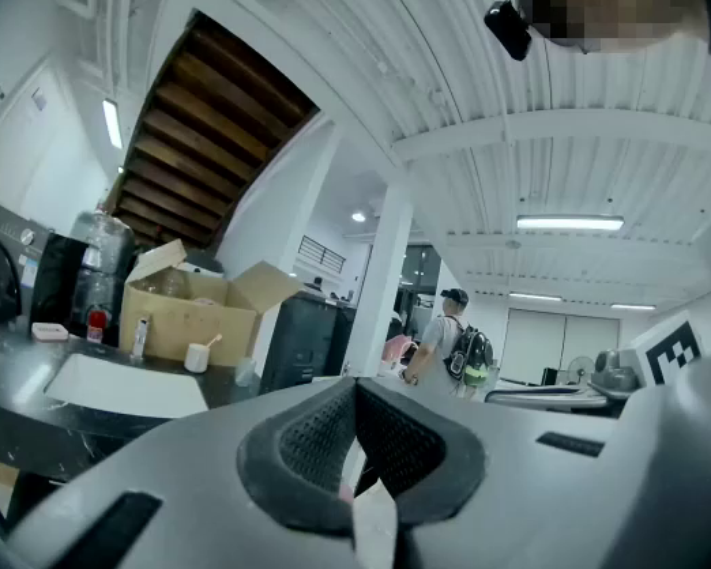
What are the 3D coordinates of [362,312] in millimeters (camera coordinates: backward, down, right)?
(-1781, 244, 65)

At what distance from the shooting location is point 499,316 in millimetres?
5369

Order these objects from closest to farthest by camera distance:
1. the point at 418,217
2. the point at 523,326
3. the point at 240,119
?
the point at 240,119 → the point at 418,217 → the point at 523,326

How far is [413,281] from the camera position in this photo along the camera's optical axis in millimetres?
6968

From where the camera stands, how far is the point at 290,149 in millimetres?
1804

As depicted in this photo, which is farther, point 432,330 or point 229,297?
point 432,330

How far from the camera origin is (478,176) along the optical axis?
181.7 cm

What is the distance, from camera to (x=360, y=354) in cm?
167.2

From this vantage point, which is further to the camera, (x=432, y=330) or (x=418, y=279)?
(x=418, y=279)

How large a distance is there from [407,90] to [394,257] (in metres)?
1.399

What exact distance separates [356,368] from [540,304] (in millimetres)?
5875

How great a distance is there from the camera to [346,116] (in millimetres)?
1307

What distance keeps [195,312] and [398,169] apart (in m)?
1.938

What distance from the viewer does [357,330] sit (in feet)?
5.791

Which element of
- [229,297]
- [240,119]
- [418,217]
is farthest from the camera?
[418,217]

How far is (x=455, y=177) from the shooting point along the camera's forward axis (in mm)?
1958

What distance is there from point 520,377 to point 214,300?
7050 mm

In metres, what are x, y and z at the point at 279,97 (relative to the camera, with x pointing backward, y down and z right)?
(-1.215, -1.478, -0.599)

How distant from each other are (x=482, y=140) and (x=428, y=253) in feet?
19.281

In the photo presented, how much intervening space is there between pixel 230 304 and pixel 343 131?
1583mm

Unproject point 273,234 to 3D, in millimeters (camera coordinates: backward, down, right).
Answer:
(-1403, -358, -597)

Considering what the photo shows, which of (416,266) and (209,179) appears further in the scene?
(416,266)

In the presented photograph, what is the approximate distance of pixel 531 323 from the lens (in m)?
4.867
